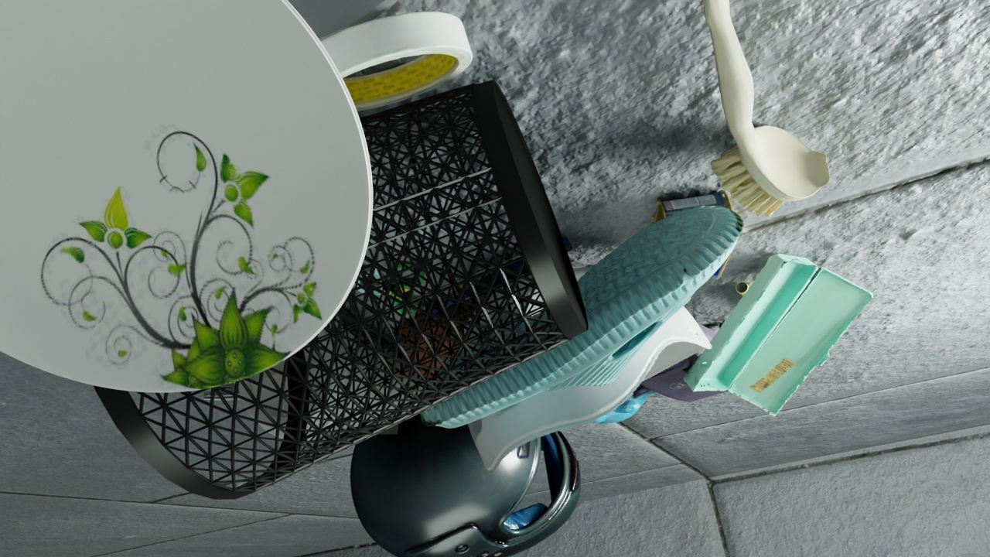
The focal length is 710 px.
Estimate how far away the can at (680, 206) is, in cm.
63.5
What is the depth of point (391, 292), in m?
0.701
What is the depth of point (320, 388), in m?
0.711
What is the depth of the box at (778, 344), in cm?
80.2
